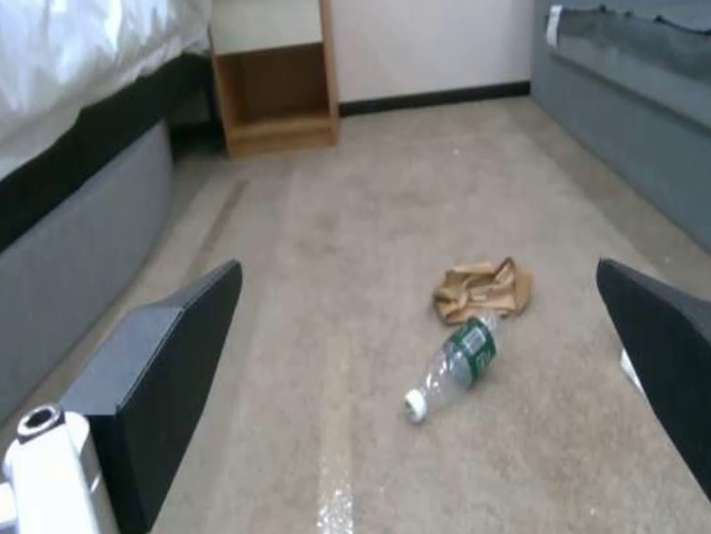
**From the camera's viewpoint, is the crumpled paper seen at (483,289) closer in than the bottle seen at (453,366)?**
No.

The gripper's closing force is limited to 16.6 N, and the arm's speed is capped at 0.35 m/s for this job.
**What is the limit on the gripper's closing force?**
16.6 N

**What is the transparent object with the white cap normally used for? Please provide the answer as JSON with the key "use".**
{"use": "holding drinks"}

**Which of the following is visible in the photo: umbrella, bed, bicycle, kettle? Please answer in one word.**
Bed

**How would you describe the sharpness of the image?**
The image is somewhat soft and lacks fine detail.

